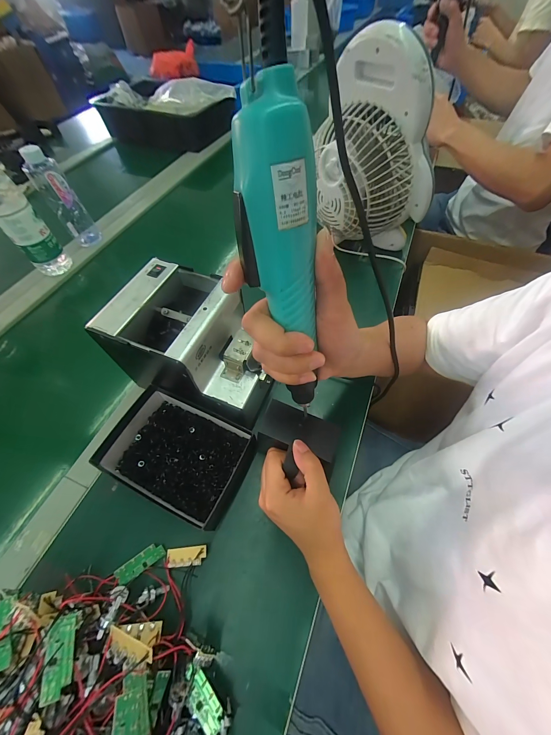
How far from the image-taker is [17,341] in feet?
1.846

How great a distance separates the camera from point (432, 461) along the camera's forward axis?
0.990 feet

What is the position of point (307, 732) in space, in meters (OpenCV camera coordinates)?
(0.041, 0.470, 0.347)

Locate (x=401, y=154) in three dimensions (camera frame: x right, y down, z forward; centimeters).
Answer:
(19.1, -32.2, 40.8)

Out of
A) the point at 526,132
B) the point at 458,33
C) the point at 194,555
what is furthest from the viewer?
the point at 458,33

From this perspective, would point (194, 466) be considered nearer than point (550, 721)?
No

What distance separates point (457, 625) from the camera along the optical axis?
20.4cm

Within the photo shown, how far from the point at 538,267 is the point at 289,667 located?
89.1 cm

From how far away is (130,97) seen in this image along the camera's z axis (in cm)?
92.1

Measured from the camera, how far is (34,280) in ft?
1.823

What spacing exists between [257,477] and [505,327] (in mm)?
316

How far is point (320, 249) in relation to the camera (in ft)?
0.524

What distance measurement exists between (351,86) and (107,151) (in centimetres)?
96.2

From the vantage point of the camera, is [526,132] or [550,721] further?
[526,132]

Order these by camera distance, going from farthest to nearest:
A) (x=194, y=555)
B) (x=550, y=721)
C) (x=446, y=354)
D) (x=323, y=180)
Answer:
(x=323, y=180) → (x=446, y=354) → (x=194, y=555) → (x=550, y=721)

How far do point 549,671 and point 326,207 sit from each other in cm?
58.1

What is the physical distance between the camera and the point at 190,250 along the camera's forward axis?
27.25 inches

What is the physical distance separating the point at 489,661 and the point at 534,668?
36 millimetres

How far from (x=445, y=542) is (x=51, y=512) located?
0.442m

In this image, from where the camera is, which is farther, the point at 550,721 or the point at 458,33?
the point at 458,33

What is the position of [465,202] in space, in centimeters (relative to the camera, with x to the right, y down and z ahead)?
(55.9, -48.7, 79.2)

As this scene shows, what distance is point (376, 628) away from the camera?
0.238m

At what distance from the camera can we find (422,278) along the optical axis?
738 millimetres
